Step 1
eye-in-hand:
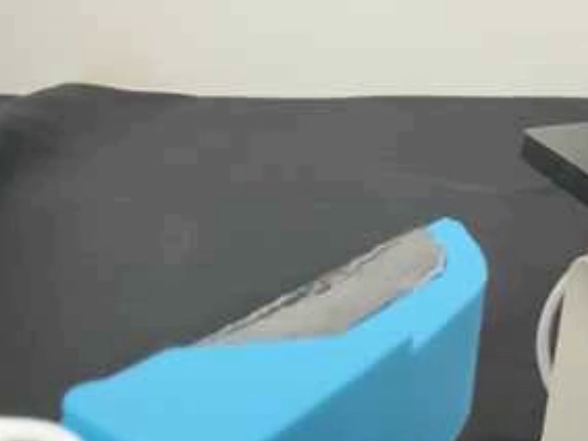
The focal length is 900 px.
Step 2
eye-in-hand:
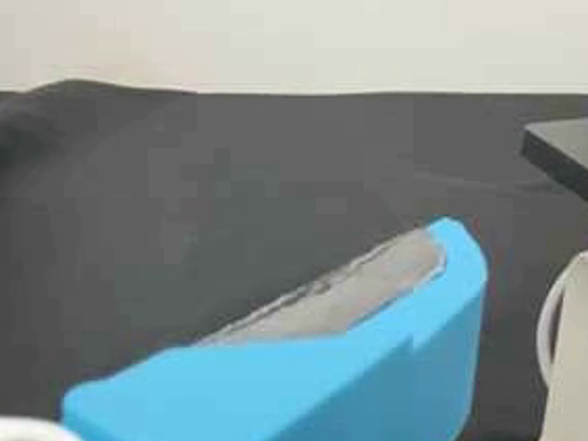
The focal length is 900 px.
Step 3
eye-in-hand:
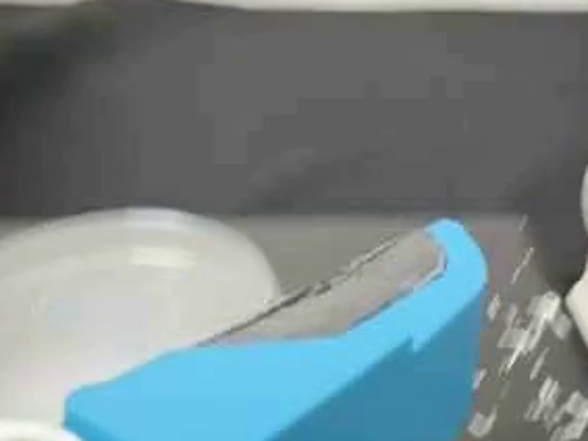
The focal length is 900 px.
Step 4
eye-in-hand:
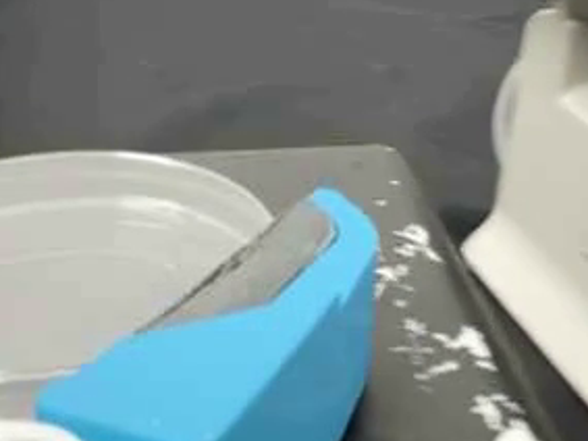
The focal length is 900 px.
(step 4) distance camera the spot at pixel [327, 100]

61.1 cm

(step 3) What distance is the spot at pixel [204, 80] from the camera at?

82.8 cm

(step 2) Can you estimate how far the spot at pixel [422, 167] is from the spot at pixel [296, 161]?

12.1 cm

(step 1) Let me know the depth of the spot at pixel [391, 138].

91.9 cm

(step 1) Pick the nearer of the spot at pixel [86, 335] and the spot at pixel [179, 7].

The spot at pixel [86, 335]

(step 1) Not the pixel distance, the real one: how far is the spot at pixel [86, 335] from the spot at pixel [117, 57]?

49.2 cm

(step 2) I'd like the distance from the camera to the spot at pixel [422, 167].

83.7 cm

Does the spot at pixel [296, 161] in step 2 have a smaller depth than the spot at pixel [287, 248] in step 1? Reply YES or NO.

NO

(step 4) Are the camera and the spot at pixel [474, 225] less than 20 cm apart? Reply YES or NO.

NO

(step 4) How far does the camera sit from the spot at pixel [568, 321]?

37.3 cm

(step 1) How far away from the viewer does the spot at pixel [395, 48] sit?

98.5 cm

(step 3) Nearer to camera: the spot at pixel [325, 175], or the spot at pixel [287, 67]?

The spot at pixel [325, 175]

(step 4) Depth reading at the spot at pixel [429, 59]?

67.7 cm

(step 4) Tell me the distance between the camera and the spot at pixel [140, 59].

67.3 cm

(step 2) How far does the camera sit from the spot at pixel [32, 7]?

99.9 cm

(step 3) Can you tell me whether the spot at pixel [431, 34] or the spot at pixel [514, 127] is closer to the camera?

The spot at pixel [514, 127]

